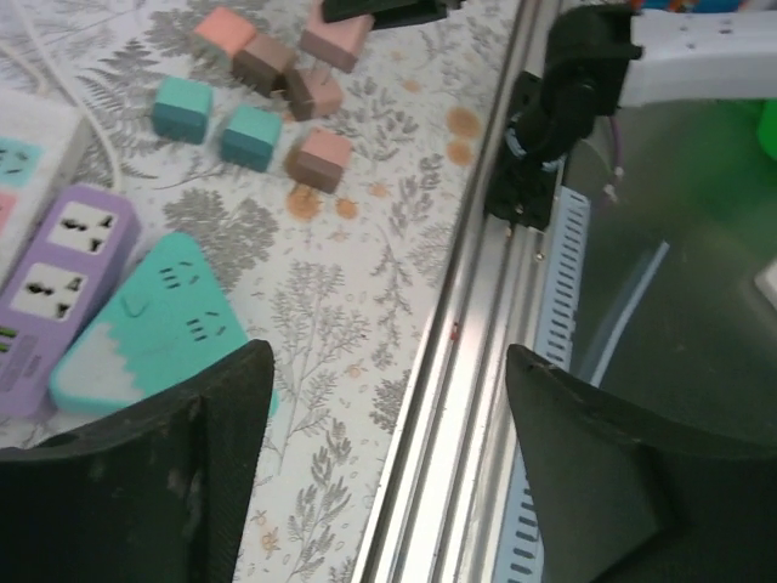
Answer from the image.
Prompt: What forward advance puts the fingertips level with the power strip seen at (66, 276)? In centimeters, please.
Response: 12.5 cm

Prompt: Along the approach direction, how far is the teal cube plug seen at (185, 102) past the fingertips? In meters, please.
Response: 0.283 m

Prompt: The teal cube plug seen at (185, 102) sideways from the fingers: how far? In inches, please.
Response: 6.6 in to the left

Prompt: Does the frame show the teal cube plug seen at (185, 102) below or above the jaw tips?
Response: above

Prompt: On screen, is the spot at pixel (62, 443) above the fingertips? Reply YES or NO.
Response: NO

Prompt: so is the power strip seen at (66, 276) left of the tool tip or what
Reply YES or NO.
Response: YES

